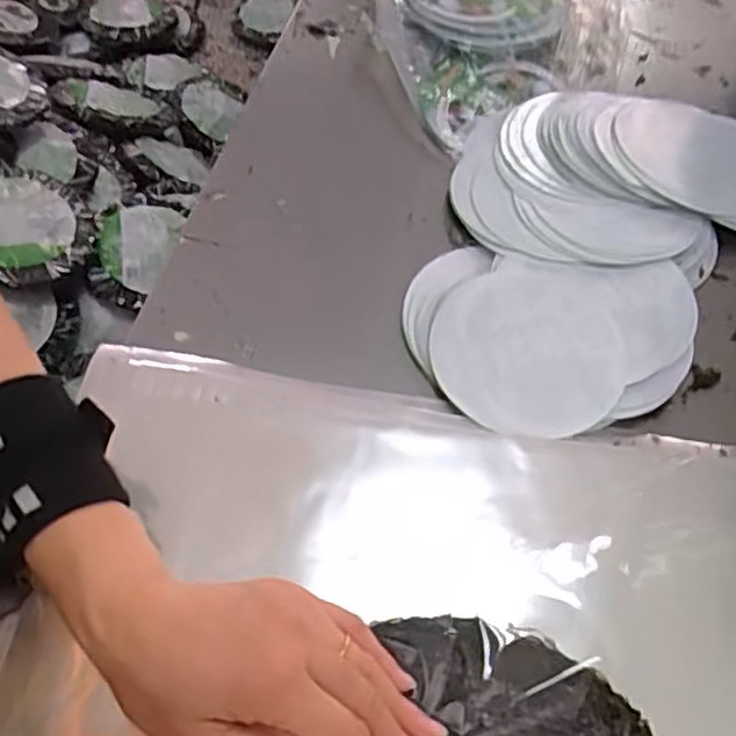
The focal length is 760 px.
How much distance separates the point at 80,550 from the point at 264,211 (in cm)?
29.9

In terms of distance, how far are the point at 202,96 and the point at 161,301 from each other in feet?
3.763

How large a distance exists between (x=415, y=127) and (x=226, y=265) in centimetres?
19.6

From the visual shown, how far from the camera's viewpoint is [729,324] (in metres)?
0.503

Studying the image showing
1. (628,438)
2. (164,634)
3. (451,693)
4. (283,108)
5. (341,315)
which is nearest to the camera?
(164,634)

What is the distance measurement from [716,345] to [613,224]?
0.106 meters

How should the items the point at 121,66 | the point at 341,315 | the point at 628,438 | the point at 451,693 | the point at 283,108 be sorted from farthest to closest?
1. the point at 121,66
2. the point at 283,108
3. the point at 341,315
4. the point at 628,438
5. the point at 451,693

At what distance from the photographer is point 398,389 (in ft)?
1.550

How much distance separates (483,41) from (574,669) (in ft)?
1.601

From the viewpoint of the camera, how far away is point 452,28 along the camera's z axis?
631 millimetres

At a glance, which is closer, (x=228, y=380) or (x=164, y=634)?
(x=164, y=634)

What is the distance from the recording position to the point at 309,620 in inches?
13.28

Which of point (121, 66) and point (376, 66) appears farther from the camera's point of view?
point (121, 66)

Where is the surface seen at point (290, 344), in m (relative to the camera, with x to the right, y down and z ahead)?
(-0.050, -0.015, 0.491)

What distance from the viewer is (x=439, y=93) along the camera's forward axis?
2.019 ft

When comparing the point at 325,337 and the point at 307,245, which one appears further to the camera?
the point at 307,245

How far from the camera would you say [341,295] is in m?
0.518

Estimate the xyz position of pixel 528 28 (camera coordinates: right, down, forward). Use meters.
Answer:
(0.131, -0.277, 0.623)

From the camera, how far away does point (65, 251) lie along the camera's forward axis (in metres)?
1.015

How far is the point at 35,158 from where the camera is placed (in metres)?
1.122

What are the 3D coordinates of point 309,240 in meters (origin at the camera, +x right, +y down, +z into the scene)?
(-0.042, -0.092, 0.551)

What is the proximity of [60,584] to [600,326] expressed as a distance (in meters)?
0.341

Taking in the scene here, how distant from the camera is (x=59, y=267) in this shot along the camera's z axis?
3.332 ft
